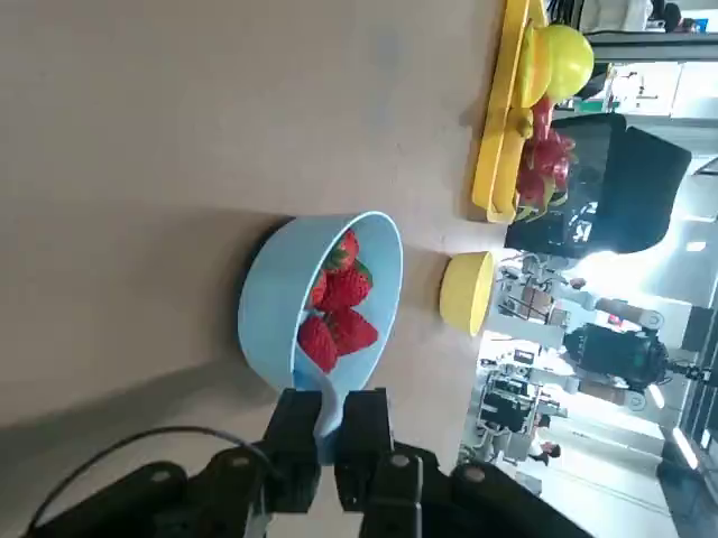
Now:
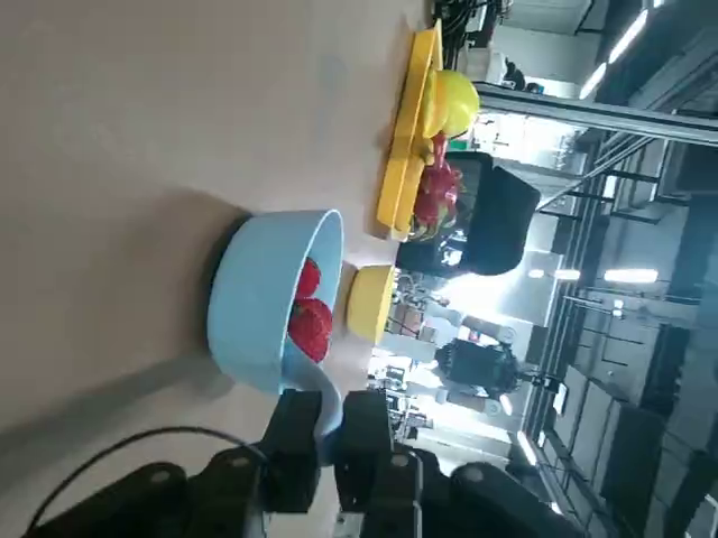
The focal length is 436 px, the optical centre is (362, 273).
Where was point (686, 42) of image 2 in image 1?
out of view
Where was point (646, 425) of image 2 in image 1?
out of view
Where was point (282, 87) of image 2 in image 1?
[317, 80]
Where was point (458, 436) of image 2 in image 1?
[597, 428]
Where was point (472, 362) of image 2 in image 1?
[608, 350]
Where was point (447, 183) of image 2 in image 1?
[555, 155]
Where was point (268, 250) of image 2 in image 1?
[291, 257]
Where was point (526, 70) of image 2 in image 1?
[684, 2]
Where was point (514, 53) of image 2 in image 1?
out of view
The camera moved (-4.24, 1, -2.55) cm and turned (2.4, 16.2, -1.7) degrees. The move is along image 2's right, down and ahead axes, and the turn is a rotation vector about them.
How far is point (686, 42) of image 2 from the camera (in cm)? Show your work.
Same point in image 1: out of view, so can't triangulate
Depth by eye: about 501.9 cm
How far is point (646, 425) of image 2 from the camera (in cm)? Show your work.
Same point in image 1: out of view, so can't triangulate
Depth by eye: about 508.0 cm
